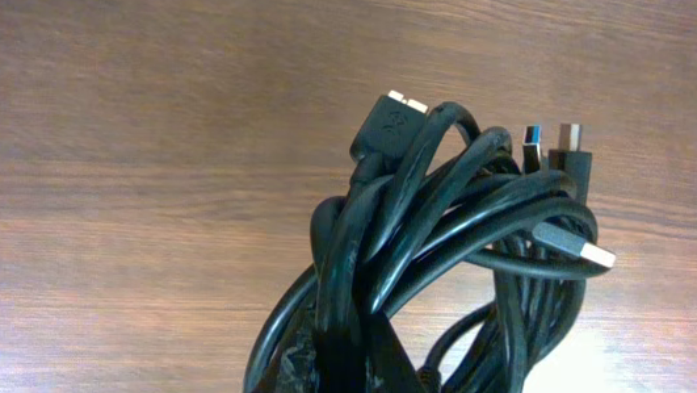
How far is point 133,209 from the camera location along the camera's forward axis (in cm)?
28.5

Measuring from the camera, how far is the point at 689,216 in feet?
1.227

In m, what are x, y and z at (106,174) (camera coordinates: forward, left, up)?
(0.282, 0.160, 0.015)

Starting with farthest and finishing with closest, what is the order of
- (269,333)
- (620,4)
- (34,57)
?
1. (620,4)
2. (34,57)
3. (269,333)

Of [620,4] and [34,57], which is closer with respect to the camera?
[34,57]

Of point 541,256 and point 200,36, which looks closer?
point 541,256

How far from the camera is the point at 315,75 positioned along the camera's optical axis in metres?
0.311

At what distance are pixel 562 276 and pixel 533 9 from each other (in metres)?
0.314

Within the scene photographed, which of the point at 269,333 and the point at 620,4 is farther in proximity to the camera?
the point at 620,4

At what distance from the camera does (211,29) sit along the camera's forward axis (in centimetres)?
29.8

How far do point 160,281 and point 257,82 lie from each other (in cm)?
15.2

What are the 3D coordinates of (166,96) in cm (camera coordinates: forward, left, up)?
(29.0, 12.5, 6.9)

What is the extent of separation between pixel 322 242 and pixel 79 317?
259 mm

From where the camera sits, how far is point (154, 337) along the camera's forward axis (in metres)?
0.286

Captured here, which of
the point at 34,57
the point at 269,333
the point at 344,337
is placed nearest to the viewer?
the point at 344,337

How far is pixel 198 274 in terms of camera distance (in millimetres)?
292

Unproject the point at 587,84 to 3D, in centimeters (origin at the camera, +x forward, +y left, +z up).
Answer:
(35.7, -20.4, 9.5)

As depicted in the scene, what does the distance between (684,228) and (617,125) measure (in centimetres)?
11.1

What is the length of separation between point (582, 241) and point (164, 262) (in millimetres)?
258

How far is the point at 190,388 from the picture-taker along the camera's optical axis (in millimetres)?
290

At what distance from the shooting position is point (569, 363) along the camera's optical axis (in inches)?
13.64

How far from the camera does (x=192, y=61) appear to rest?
0.294 m

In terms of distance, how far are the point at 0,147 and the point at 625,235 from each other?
1.547 ft
